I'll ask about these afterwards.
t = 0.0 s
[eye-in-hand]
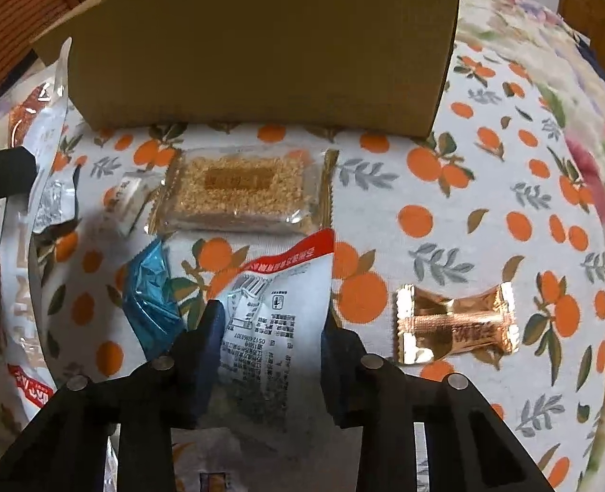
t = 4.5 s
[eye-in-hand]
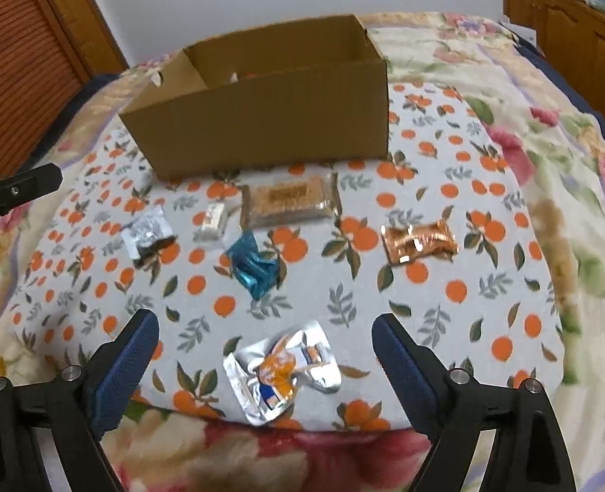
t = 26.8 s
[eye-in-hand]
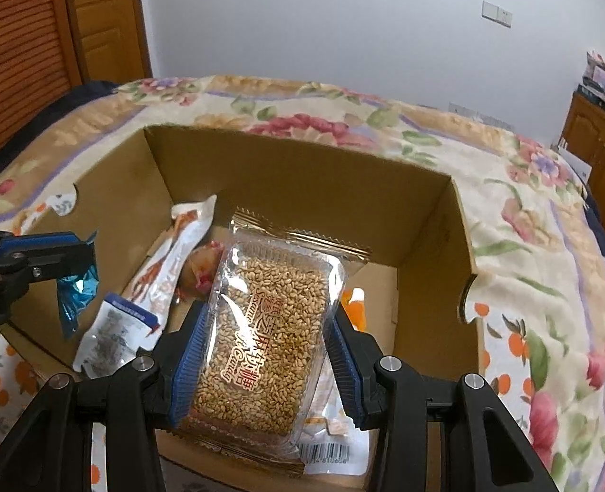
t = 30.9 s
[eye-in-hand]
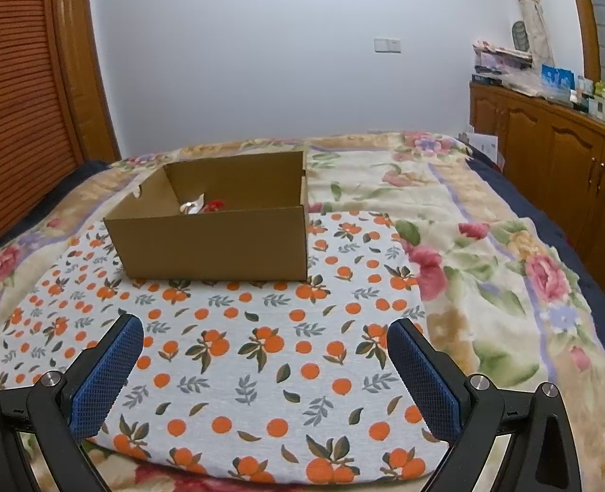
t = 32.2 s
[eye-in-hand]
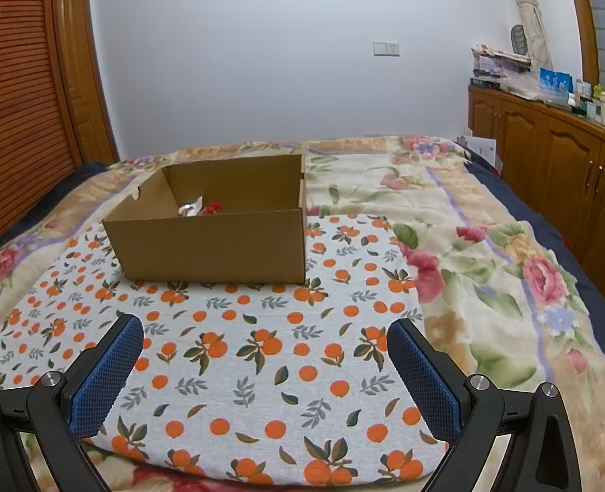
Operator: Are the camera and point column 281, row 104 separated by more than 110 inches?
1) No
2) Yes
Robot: 1) No
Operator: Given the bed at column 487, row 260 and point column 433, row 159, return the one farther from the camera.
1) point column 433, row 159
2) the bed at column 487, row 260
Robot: 1) point column 433, row 159
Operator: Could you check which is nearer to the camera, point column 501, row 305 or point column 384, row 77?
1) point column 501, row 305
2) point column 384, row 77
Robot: 1) point column 501, row 305
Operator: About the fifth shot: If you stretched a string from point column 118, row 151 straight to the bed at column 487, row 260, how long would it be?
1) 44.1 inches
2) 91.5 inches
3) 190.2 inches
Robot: 2) 91.5 inches
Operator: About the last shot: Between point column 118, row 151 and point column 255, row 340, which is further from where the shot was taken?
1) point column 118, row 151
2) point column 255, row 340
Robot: 1) point column 118, row 151
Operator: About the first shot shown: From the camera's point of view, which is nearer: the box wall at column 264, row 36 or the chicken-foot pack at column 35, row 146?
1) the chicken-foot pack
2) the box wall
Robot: 1) the chicken-foot pack
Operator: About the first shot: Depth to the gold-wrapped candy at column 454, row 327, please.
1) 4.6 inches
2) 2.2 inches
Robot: 1) 4.6 inches
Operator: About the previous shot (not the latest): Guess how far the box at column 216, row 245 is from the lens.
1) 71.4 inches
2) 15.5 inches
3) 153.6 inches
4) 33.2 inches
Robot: 2) 15.5 inches
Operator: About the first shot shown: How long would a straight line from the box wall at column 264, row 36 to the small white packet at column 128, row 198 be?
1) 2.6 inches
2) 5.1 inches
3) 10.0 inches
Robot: 2) 5.1 inches
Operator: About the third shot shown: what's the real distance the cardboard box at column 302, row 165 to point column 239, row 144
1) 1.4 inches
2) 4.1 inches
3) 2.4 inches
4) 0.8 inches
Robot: 3) 2.4 inches
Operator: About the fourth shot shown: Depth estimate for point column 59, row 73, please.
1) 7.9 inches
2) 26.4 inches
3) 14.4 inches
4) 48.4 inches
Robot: 2) 26.4 inches
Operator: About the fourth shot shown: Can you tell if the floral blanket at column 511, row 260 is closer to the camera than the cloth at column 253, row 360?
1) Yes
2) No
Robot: 2) No
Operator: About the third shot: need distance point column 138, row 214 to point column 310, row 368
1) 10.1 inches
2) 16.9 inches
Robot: 1) 10.1 inches
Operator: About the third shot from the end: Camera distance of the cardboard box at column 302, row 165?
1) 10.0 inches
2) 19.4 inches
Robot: 1) 10.0 inches
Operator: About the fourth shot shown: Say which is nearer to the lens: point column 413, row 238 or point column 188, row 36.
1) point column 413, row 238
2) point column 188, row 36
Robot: 1) point column 413, row 238
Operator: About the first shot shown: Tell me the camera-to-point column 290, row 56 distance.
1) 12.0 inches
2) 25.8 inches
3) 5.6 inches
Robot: 3) 5.6 inches
